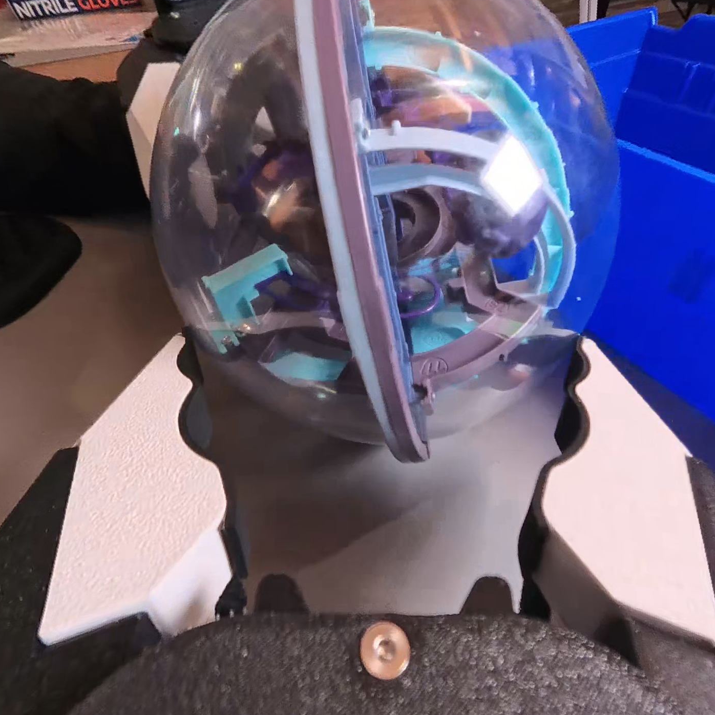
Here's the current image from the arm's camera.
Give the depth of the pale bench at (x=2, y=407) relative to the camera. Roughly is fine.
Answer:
237 millimetres
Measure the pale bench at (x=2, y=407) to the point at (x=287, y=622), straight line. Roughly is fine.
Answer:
258 millimetres
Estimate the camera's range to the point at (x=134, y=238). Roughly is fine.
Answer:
341 millimetres
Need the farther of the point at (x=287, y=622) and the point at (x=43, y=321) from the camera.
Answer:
the point at (x=43, y=321)
